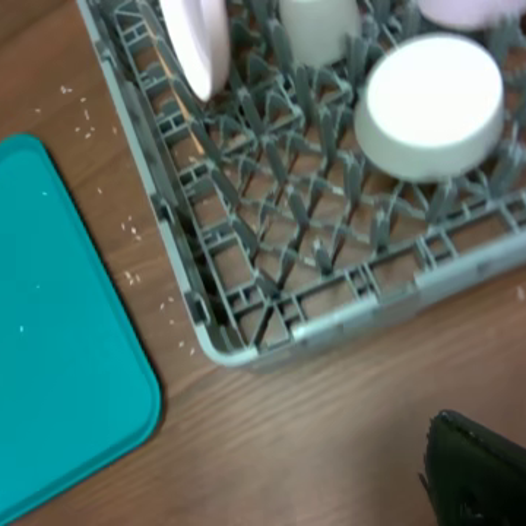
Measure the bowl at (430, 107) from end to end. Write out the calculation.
True size ≈ 11.9 cm
Edges: (428, 34), (428, 181)
Apparent size = 181 - 34 = 147 px
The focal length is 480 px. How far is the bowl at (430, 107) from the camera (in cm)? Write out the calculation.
Distance from the camera = focal length * true size / apparent size = 480 * 11.9 / 147 = 38.9 cm
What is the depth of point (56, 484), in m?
0.488
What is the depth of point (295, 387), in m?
0.437
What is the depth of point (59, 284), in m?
0.543
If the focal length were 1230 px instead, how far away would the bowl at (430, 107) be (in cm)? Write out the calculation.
Distance from the camera = focal length * true size / apparent size = 1230 * 11.9 / 147 = 99.6 cm
